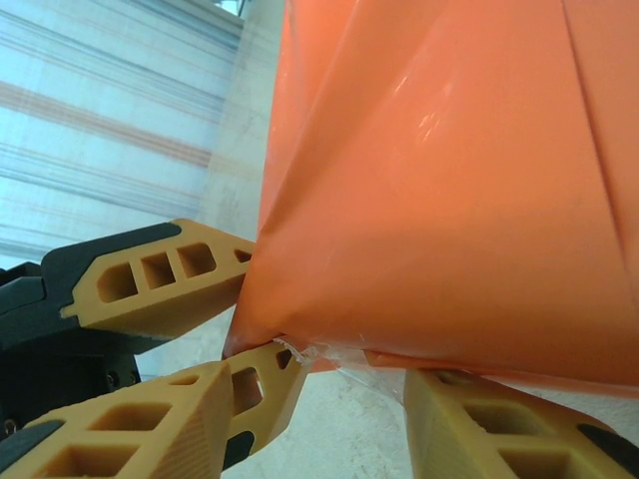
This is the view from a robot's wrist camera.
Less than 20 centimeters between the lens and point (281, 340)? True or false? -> true
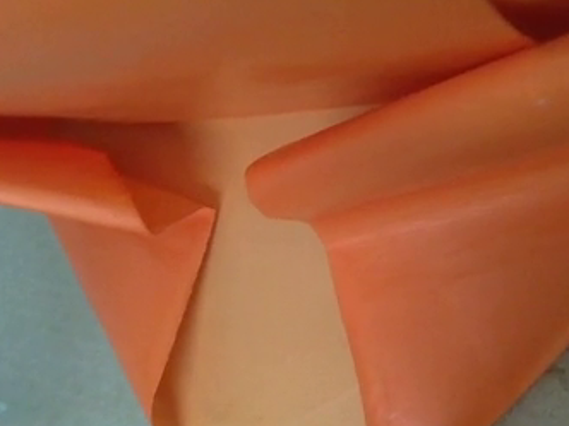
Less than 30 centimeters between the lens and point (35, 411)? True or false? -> true
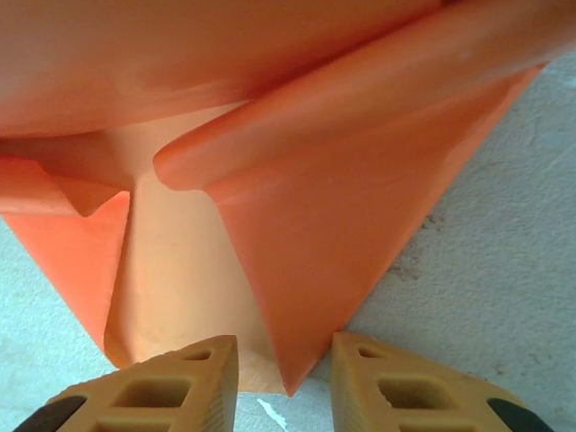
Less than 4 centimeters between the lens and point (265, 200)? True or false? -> false
